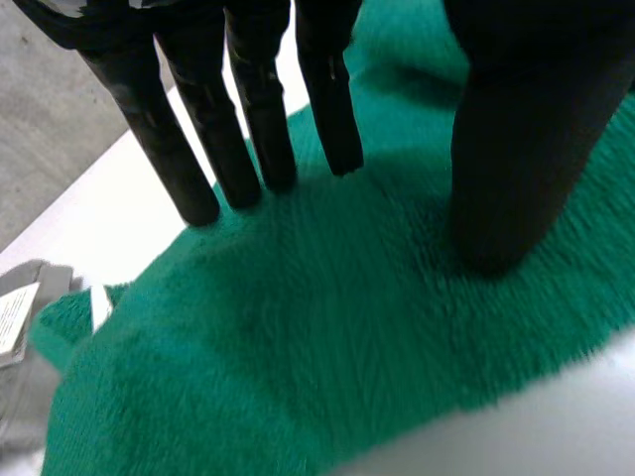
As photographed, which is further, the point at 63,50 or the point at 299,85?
the point at 63,50

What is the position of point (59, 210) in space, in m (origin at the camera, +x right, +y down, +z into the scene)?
(-0.315, -0.037, 0.469)

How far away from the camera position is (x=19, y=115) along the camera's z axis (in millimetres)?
485

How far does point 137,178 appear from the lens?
1.229 feet

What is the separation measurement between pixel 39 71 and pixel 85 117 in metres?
0.07

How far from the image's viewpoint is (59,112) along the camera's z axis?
0.52 m

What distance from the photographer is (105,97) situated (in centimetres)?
55.4

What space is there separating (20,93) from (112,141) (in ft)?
0.38

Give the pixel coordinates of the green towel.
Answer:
(297, 346)

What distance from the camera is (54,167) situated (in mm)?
518

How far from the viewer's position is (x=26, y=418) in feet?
0.58

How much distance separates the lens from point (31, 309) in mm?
214

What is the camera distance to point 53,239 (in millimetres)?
390

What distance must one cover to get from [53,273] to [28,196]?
0.33m

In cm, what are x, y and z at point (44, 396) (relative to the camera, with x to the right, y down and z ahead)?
(-13.3, 7.5, 18.7)

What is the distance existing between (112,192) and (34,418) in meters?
0.26

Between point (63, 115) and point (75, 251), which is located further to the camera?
point (63, 115)

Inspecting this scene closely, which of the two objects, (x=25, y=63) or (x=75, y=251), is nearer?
(x=75, y=251)
